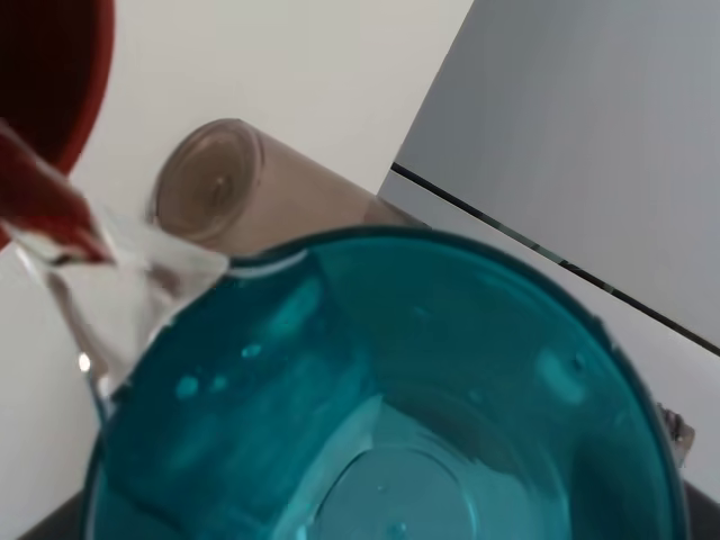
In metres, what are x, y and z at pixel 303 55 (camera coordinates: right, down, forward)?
(-0.027, -0.097, 0.308)

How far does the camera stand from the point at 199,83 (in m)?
0.266

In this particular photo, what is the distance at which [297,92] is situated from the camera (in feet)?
1.054

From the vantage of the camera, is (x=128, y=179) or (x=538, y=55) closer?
(x=128, y=179)

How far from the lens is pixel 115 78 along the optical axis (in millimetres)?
232

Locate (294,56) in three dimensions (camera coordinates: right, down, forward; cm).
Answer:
(-3.0, -9.5, 30.4)

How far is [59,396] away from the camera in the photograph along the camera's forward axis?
317mm

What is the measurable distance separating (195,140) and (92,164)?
0.046 m

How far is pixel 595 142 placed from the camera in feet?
1.741

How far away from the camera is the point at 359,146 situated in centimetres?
40.1

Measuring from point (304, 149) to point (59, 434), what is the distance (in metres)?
0.185

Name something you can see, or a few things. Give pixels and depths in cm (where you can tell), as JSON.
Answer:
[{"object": "bottle", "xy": [248, 192], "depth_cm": 29.7}, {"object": "red cup", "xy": [52, 79]}, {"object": "teal cup", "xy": [381, 405]}]

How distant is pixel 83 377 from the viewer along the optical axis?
0.321 meters

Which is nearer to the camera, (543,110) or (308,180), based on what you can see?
(308,180)

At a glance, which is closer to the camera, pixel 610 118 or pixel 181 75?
pixel 181 75

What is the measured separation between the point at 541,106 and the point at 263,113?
300mm

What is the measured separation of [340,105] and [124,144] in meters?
0.135

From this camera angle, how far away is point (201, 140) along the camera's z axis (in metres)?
0.281
